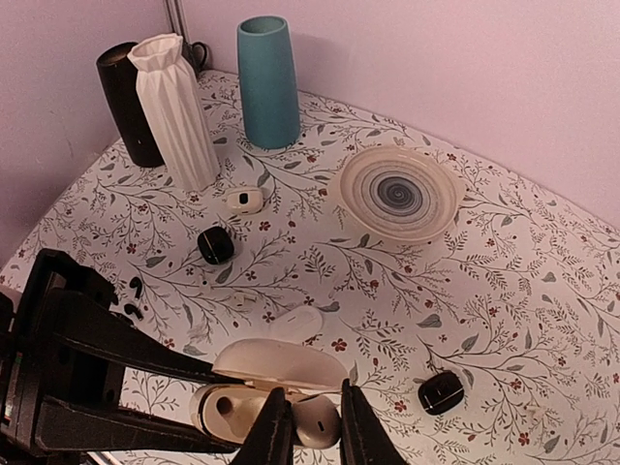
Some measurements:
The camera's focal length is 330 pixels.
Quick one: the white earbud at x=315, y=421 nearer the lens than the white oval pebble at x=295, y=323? yep
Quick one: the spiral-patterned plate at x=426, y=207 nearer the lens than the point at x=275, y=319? nope
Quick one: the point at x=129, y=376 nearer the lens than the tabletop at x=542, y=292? yep
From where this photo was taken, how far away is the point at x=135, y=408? 32.3 centimeters
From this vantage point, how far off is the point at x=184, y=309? 39.9 centimeters
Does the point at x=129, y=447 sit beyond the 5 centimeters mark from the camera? yep
